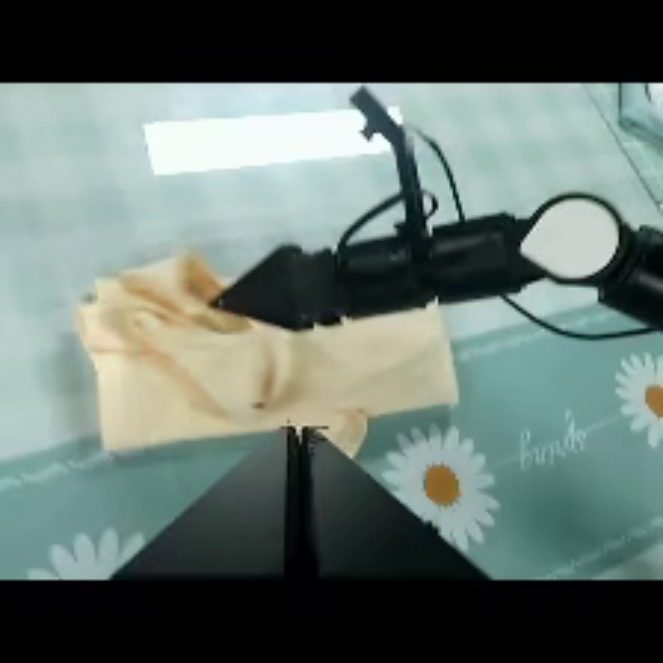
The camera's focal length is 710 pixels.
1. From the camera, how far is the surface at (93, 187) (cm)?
Its depth is about 66.0 cm.
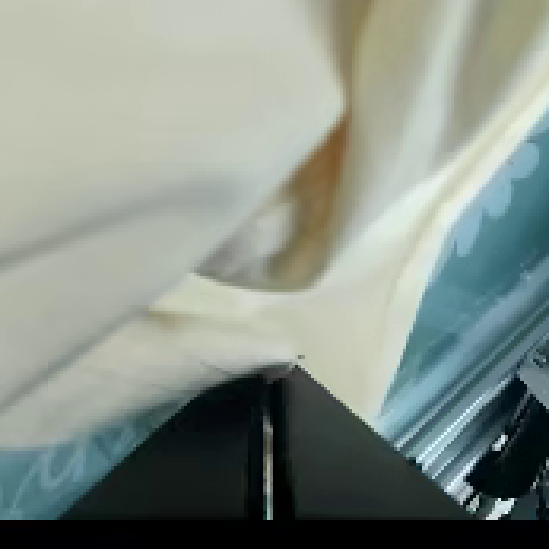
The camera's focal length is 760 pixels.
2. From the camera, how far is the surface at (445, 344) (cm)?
Its depth is about 35.5 cm.
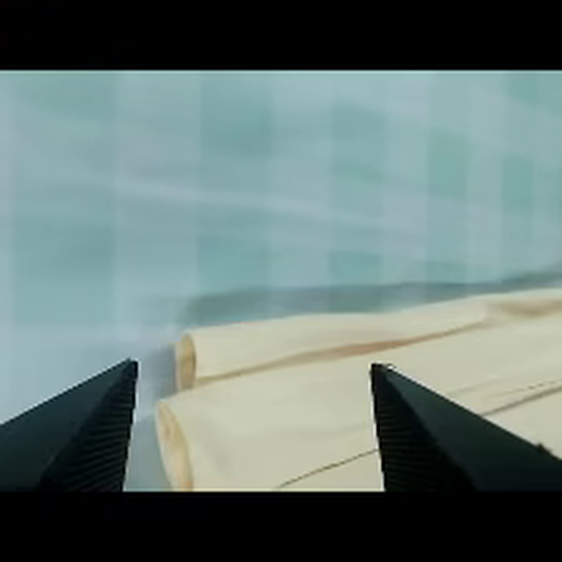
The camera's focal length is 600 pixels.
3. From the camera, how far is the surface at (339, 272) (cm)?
Its depth is about 31.6 cm.
